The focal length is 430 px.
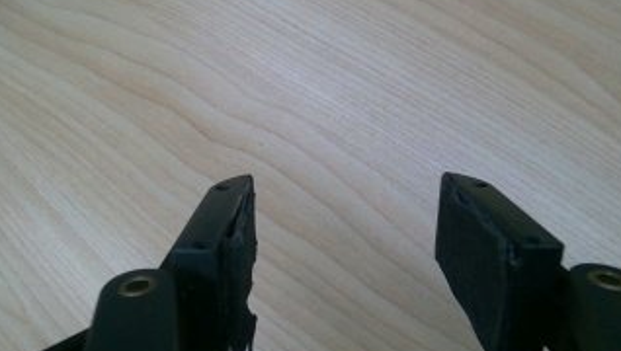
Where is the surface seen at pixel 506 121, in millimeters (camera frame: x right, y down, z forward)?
(85, -23, 183)

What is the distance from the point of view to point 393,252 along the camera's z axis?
169mm

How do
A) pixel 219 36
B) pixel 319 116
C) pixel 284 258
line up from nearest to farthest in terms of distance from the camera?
pixel 284 258 < pixel 319 116 < pixel 219 36

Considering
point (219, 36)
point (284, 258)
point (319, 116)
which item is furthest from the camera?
point (219, 36)

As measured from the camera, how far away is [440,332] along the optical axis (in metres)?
0.157

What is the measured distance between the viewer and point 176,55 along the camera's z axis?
0.211 metres

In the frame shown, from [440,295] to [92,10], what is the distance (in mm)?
223

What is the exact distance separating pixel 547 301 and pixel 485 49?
0.154 meters

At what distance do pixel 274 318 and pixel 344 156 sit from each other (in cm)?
7.3

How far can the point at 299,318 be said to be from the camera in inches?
6.45

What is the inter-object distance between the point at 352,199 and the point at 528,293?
0.360ft

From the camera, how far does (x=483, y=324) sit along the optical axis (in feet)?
0.259

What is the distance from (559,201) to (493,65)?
0.067 m

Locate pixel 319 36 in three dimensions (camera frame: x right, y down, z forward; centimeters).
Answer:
(0.4, -6.8, 20.7)

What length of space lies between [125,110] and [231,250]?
152mm

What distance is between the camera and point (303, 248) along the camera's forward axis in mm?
173

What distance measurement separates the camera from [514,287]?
7.0 cm

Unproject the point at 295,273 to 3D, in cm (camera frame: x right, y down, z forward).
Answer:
(-0.6, 3.9, 17.0)

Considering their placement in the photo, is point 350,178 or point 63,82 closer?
point 350,178

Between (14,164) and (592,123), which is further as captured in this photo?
(14,164)

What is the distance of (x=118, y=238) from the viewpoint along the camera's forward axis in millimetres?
182

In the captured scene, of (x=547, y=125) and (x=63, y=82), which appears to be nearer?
(x=547, y=125)

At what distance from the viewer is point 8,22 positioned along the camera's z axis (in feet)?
0.755
